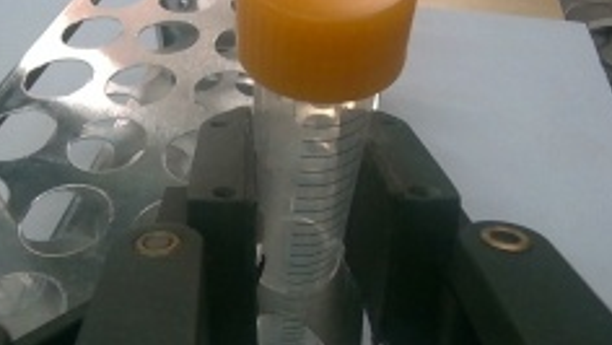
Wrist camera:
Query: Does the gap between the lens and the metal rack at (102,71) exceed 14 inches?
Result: no
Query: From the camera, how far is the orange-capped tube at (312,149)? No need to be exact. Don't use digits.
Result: three inches
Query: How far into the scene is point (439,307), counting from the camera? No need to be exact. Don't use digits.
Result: three inches
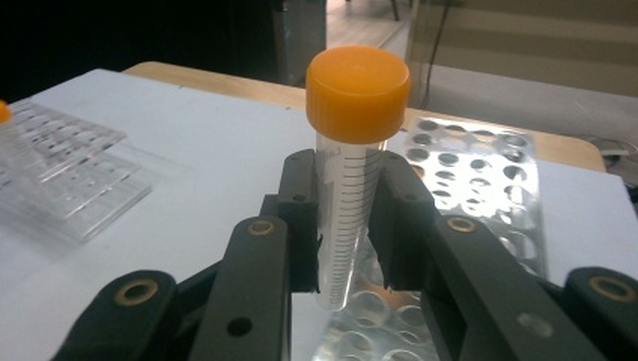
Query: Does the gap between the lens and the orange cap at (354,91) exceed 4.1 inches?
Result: no
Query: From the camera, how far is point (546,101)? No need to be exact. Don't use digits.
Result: seventy-four inches
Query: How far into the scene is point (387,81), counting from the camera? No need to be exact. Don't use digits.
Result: two inches
